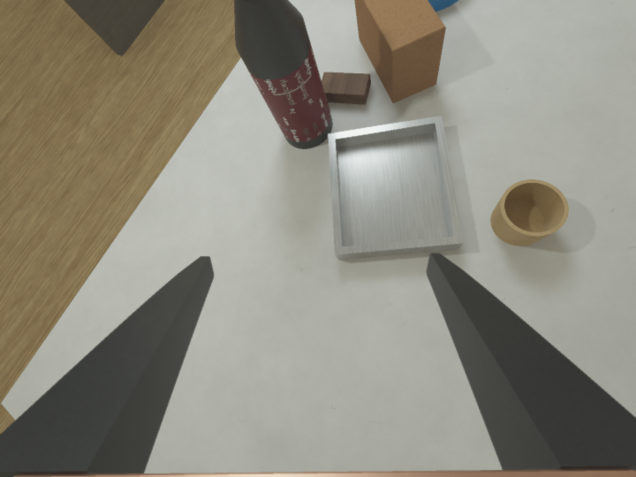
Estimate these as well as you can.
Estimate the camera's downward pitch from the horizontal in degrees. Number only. 69
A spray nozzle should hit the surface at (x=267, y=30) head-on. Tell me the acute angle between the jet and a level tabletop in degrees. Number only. 24
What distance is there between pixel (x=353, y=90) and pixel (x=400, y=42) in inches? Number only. 2.9
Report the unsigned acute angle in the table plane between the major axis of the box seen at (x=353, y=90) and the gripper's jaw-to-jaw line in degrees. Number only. 15
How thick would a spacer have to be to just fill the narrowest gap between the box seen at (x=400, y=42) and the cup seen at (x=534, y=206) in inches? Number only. 5.8
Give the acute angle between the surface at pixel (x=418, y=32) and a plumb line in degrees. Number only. 90
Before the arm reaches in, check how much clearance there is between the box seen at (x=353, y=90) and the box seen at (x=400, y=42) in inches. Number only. 0.4
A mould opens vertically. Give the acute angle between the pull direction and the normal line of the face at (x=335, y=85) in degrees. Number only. 0
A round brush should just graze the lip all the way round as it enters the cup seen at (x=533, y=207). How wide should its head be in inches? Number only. 1.7
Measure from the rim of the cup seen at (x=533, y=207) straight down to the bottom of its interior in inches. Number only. 1.3
